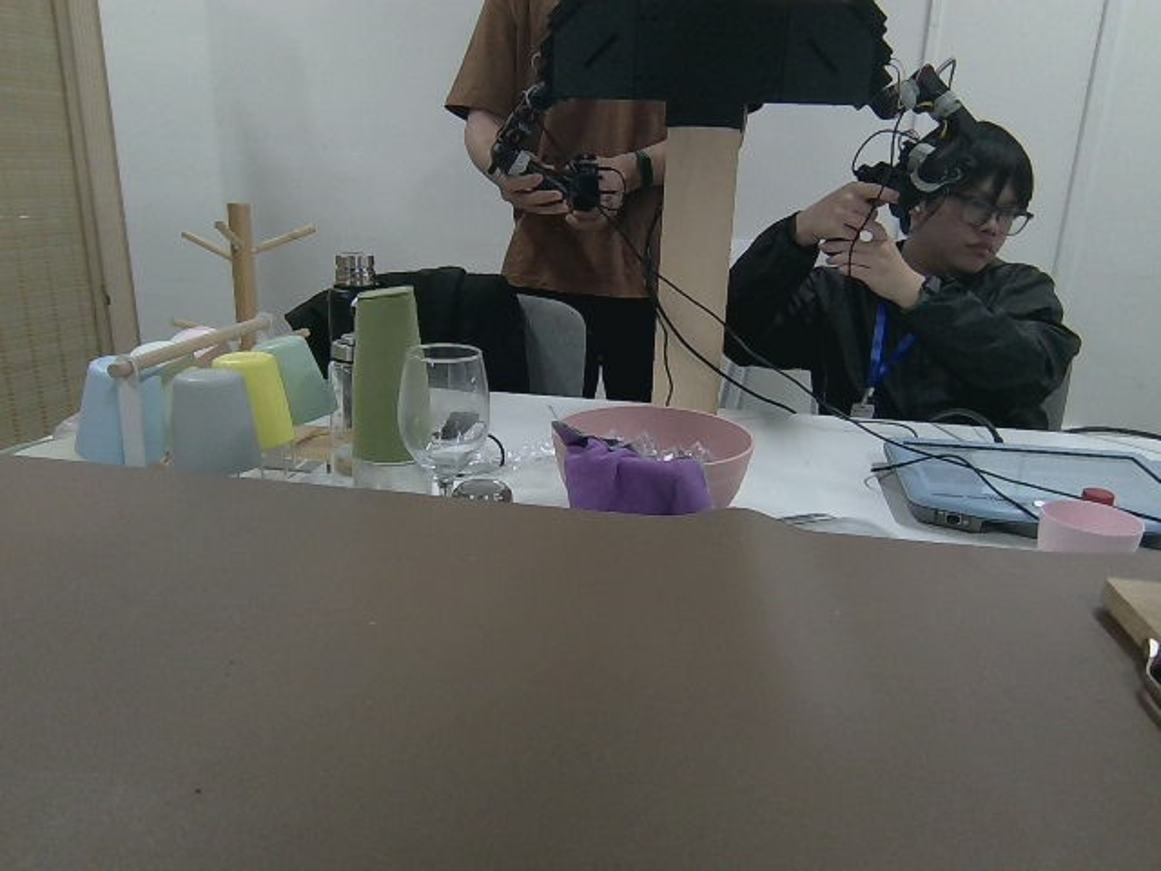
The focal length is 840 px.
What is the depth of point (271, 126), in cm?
246.7
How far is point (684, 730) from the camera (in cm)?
37.5
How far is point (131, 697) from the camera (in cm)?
38.5
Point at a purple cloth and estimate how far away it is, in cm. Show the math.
Location: (606, 476)
Opposite edges: (565, 468), (706, 485)
Size in pixels = sqrt((706 - 565)^2 + (485 - 468)^2) = 142 px
True size ≈ 12.2 cm
Distance = focal length * true size / size in pixels = 840 * 12.2 / 142 = 72.2 cm
